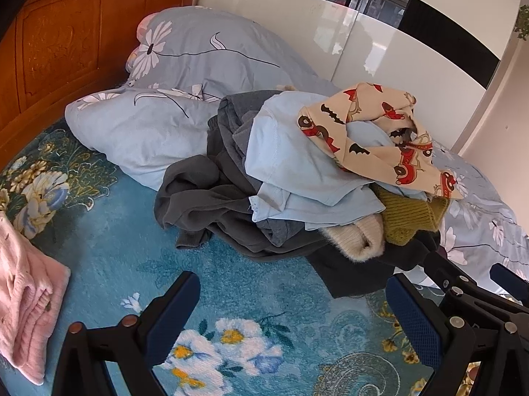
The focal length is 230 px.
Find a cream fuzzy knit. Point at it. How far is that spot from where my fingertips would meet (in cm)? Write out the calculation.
Where the fingertips would meet: at (290, 265), depth ≈ 13.1 cm
Cream fuzzy knit: at (357, 239), depth ≈ 28.2 cm
Ahead = object depth - fingertip depth = 28.2 - 13.1 = 15.1 cm
Right of the fingertips ≈ 8.6 cm
Down from the fingertips ≈ 0.7 cm
Straight-line distance = √(ahead² + right² + down²) = √(15.1² + 8.6² + 0.7²) = 17.4 cm
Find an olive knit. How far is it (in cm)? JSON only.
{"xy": [411, 217], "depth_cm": 28.7}
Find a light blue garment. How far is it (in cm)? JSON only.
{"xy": [298, 166], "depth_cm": 29.0}
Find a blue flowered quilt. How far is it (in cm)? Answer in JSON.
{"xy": [200, 60], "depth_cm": 55.8}
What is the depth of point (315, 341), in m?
0.283
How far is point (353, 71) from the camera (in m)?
1.196
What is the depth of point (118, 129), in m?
0.325
